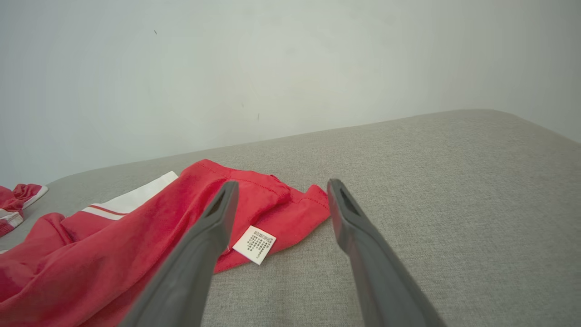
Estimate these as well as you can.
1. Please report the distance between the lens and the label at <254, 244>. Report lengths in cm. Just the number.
19.6
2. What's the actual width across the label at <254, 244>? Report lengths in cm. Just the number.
2.9
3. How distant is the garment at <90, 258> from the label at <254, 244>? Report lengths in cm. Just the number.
13.1
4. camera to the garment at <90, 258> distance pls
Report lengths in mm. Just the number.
172
